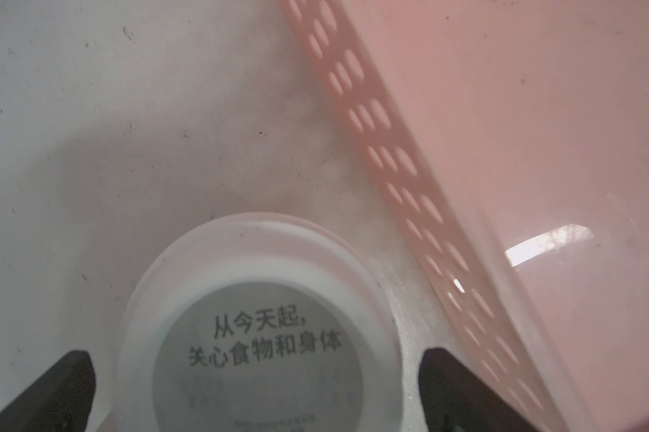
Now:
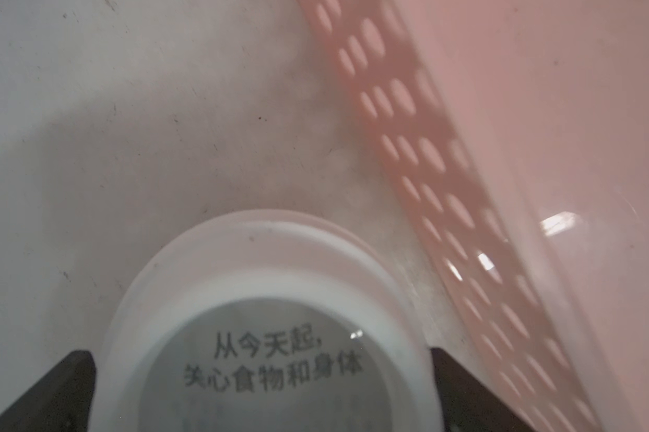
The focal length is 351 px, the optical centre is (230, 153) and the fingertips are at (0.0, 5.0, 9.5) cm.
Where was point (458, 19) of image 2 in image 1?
[434, 44]
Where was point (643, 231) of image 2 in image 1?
[609, 232]
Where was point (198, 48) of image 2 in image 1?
[205, 72]
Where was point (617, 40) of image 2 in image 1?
[575, 62]
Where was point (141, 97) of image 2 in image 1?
[154, 115]
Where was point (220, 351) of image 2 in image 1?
[219, 332]
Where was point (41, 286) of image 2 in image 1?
[61, 287]
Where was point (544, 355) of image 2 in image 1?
[507, 332]
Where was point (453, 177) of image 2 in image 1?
[423, 180]
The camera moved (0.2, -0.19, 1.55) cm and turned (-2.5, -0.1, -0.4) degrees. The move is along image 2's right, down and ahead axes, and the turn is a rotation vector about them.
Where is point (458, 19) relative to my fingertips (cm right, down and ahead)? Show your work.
In image 1: (434, 44)
Lens distortion: small
Without the rotation = (434, 44) rotated by (2.5, 0.1, 0.4) degrees = (439, 28)
Shift in x = 439 − 458 = -19 px
Pixels from centre = 439 − 230 = 209 px
Depth = (focal length × move right − pixels from centre × move ahead) ÷ shift = (351 × 0.2 − 209 × 1.55) ÷ (-19) = (70.2 − 323.95) ÷ (-19) = -253.75 ÷ (-19) = 13.4 cm
Right of the camera ≈ 8.7 cm
Down from the camera ≈ -4.8 cm
From the fingertips = (right, down, depth) − fingertips = (8.7, -4.8, 13.4) − (0.0, 5.0, 9.5) = (8.7, -9.8, 3.9) cm
Would the fingertips close on that exact spot? no
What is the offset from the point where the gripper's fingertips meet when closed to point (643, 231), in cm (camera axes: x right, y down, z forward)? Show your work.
In image 1: (609, 232)
Lens distortion: small
Without the rotation = (609, 232) rotated by (2.5, 0.1, 0.4) degrees = (606, 219)
Shift in x = 606 − 643 = -37 px
Pixels from centre = 606 − 230 = 376 px
Depth = (focal length × move right − pixels from centre × move ahead) ÷ shift = (351 × 0.2 − 376 × 1.55) ÷ (-37) = (70.2 − 582.8) ÷ (-37) = -512.6 ÷ (-37) = 13.9 cm
Right of the camera ≈ 16.4 cm
Down from the camera ≈ 2.9 cm
From the fingertips = (right, down, depth) − fingertips = (16.4, 2.9, 13.9) − (0.0, 5.0, 9.5) = (16.4, -2.1, 4.4) cm
Would the fingertips close on that exact spot? no
